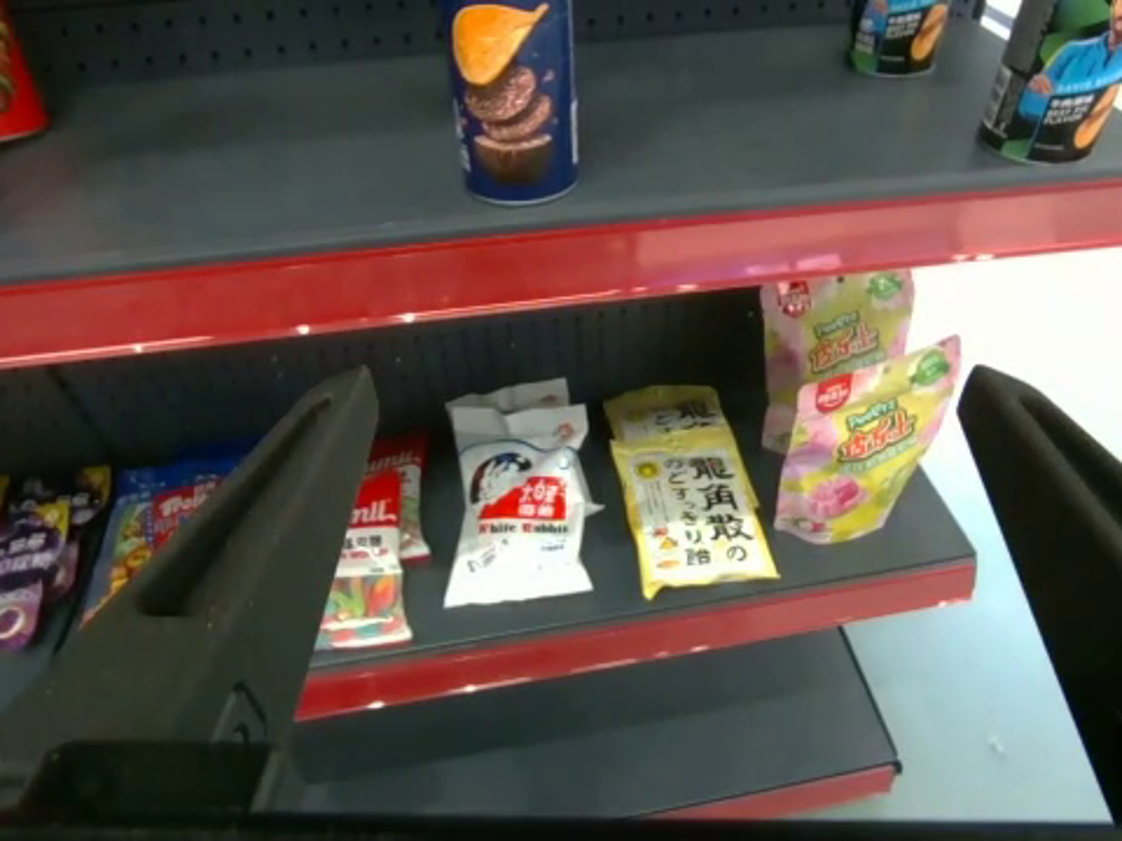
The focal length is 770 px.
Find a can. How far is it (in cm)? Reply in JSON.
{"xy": [510, 36], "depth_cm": 35.6}
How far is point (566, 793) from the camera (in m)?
0.999
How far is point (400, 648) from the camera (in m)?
0.699
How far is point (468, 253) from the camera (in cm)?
40.1
